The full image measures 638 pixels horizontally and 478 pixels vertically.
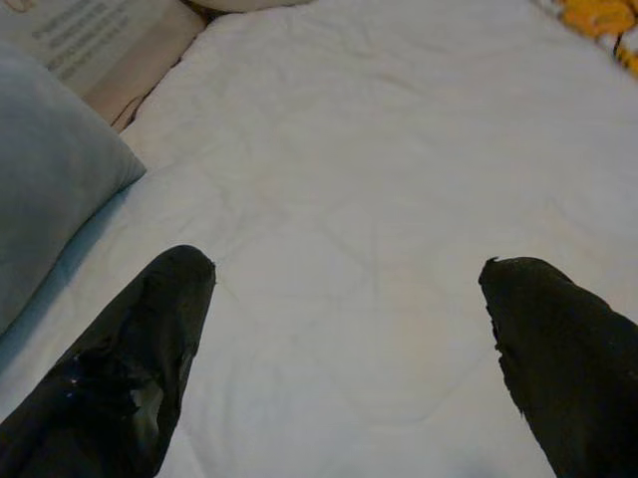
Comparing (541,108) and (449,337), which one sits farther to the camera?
(541,108)

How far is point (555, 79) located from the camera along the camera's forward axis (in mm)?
492

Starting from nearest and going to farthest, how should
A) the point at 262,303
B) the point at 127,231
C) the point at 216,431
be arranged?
the point at 216,431 < the point at 262,303 < the point at 127,231

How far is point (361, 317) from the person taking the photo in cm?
31.5

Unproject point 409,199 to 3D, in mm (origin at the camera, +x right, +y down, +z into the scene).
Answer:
(91, -38, 398)

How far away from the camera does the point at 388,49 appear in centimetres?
66.2

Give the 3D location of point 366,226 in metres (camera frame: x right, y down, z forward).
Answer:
(0.047, -0.011, 0.383)

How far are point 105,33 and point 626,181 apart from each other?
0.813 metres

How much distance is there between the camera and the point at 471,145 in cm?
43.8

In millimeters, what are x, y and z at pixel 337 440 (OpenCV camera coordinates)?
(13, 130, 259)

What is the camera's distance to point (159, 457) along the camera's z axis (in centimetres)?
6.9

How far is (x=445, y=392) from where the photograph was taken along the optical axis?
10.40 inches

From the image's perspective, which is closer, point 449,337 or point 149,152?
point 449,337

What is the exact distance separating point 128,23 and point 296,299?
0.737 meters

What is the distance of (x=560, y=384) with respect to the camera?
71 millimetres

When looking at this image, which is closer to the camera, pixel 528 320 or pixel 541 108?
pixel 528 320

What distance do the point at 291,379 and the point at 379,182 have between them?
22.6cm

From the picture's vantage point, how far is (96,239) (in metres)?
0.457

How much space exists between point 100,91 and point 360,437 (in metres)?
0.696

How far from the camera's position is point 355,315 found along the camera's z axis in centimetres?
31.8

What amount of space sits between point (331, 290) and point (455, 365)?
11.3cm

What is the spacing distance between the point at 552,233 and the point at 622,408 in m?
0.317

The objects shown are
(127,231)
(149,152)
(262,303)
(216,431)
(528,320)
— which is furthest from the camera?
(149,152)
